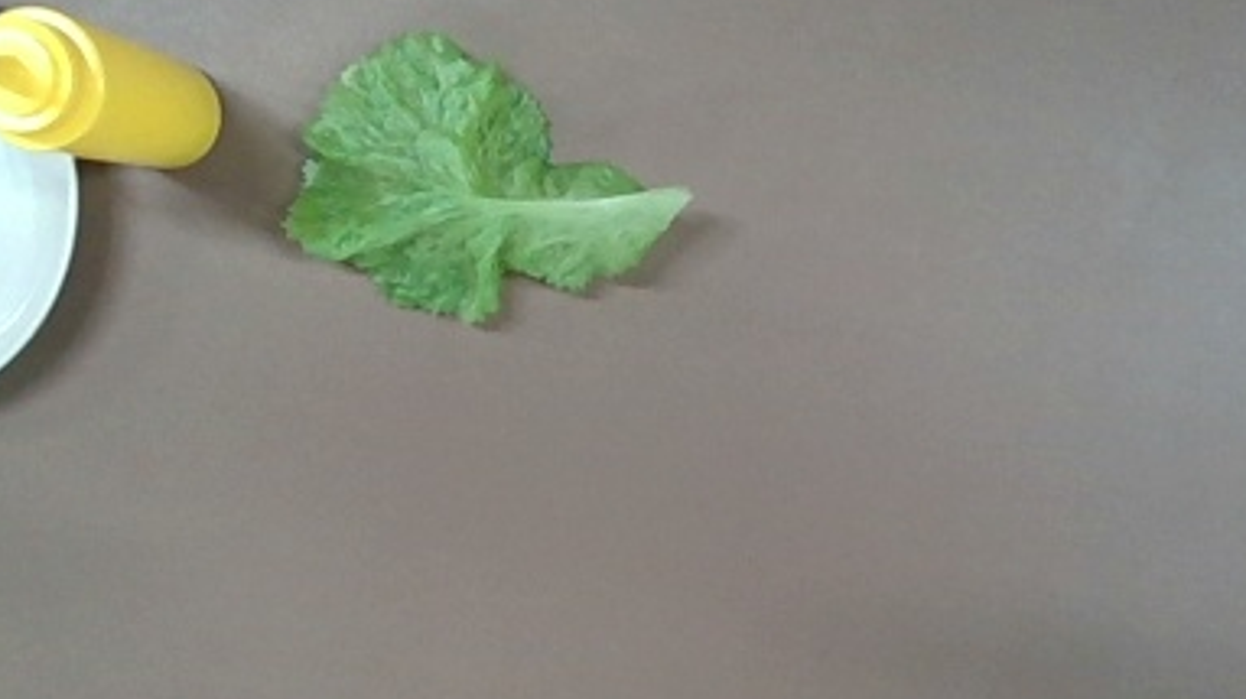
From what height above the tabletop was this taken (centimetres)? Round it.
Approx. 57 centimetres.
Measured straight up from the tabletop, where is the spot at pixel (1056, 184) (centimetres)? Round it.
Approx. 0 centimetres.
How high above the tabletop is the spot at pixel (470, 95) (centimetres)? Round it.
Approx. 2 centimetres.
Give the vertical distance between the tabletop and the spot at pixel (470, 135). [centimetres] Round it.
Approx. 2 centimetres.
